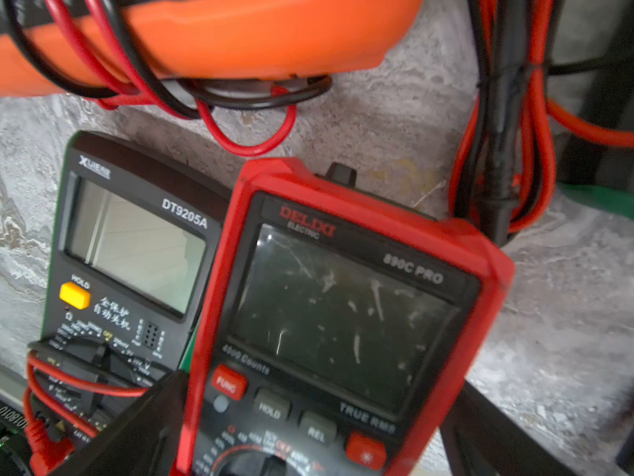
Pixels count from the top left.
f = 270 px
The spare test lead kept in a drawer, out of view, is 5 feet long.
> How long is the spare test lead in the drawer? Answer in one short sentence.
The spare test lead is 5 feet long.
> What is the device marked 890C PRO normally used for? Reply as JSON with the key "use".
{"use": "measuring electrical values such as voltage, current and resistance"}
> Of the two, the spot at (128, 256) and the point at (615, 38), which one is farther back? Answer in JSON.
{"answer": "spot at (128, 256)"}
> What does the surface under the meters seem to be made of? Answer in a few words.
Bare concrete or cement
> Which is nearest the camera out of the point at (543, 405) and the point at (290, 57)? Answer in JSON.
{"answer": "point at (290, 57)"}
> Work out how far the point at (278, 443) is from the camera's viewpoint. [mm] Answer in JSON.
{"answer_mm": 83}
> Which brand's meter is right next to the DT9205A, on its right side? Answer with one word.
Delixi
